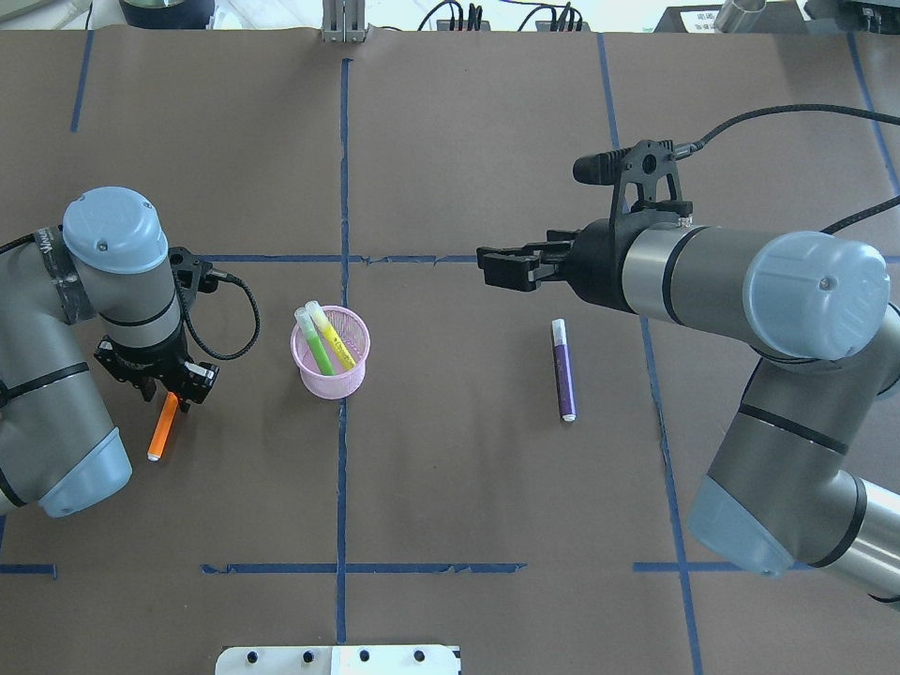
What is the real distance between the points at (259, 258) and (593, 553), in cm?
56.2
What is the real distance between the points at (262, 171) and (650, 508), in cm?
67.8
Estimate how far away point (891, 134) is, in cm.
97.5
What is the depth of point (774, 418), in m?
0.471
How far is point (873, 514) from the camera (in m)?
0.454
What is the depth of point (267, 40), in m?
1.033
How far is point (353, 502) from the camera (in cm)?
78.6
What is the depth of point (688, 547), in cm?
76.6
